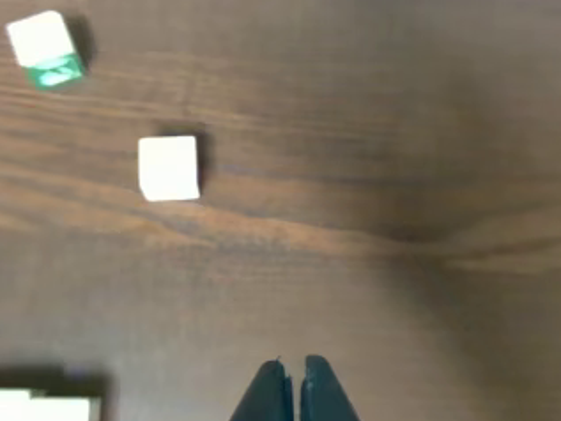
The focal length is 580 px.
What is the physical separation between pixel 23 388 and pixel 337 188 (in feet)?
0.694

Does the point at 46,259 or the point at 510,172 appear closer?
the point at 46,259

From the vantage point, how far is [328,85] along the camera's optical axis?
0.378 metres

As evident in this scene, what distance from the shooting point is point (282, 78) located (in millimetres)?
377

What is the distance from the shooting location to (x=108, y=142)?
14.02 inches

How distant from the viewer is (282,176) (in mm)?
358

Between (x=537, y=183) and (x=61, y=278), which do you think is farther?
(x=537, y=183)

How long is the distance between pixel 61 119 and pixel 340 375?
23.0cm

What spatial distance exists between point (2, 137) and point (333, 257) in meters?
0.216

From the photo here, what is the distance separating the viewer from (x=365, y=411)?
0.322 metres

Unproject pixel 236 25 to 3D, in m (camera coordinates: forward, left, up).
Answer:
(0.386, 0.030, 0.125)

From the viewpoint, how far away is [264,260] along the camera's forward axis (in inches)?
13.48

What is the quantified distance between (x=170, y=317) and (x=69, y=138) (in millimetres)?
128

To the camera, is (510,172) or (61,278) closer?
(61,278)

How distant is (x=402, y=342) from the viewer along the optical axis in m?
0.334

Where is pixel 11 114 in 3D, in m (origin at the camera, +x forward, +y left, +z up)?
(0.357, 0.168, 0.060)

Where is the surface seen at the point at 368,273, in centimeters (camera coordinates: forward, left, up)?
(34.4, -5.3, -3.7)

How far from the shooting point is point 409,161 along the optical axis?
1.202 feet

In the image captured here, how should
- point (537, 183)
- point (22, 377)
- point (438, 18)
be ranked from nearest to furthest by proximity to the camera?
point (22, 377) → point (537, 183) → point (438, 18)

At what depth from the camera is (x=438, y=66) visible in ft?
1.270

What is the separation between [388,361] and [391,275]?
0.165ft

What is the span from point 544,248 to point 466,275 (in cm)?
5.4

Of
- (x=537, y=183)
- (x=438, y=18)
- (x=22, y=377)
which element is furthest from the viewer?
(x=438, y=18)
